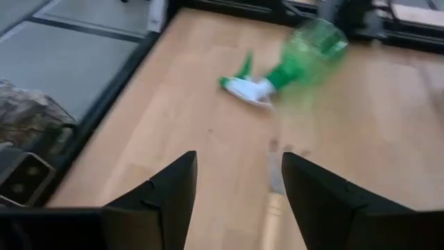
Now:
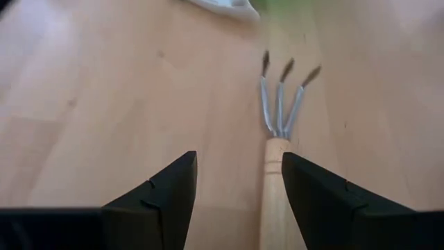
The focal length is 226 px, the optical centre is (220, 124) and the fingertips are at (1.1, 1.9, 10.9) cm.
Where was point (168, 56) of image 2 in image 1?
[215, 132]
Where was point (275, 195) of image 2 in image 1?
[271, 227]
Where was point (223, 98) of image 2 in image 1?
[245, 165]
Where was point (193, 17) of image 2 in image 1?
[233, 106]
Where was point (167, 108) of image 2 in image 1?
[211, 167]
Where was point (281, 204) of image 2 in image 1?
[274, 233]
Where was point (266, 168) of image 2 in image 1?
[267, 210]
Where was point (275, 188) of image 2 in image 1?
[272, 223]
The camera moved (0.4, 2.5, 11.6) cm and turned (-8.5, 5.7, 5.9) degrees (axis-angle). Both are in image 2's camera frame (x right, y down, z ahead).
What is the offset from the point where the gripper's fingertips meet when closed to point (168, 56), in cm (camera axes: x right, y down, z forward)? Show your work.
Same point in image 1: (215, 132)
Lens distortion: small
Without the rotation = (215, 132) rotated by (8.5, -5.7, -5.9) degrees = (191, 100)
Parallax in y = 100 - 56 = 44 px
Pixels from centre = 100 - 124 = -24 px
Depth = (focal length * move down - pixels from centre * move ahead) / parallax = (226 * 2.5 - (-24) * 11.6) / 44 = (565 - (-278.4)) / 44 = 843.4 / 44 = 19.2 cm
Right of the camera = (x - centre x) * depth / focal length = (168 - 220) * 19.2 / 226 = -4.4 cm
Down from the camera = (y - centre y) * depth / focal length = (56 - 124) * 19.2 / 226 = -5.8 cm
From the fingertips = (right, down, depth) - fingertips = (-4.4, -5.8, 19.2) - (1.1, 1.9, 10.9) = (-5.5, -7.7, 8.3) cm
Between the fingers? no
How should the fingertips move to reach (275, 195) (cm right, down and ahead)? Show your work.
Same point in image 1: (271, 227)
Lens distortion: small
Without the rotation = (271, 227) rotated by (8.5, -5.7, -5.9) degrees = (254, 183)
Parallax in x = 254 - 275 = -21 px
Pixels from centre = 254 - 220 = 34 px
Depth = (focal length * move right - pixels from centre * move ahead) / parallax = (226 * 0.4 - 34 * 11.6) / (-21) = (90.4 - 394.4) / (-21) = -304 / (-21) = 14.5 cm
Right of the camera = (x - centre x) * depth / focal length = (275 - 220) * 14.5 / 226 = 3.5 cm
Down from the camera = (y - centre y) * depth / focal length = (195 - 124) * 14.5 / 226 = 4.6 cm
From the fingertips = (right, down, depth) - fingertips = (3.5, 4.6, 14.5) - (1.1, 1.9, 10.9) = (2.4, 2.7, 3.6) cm
Between the fingers? no
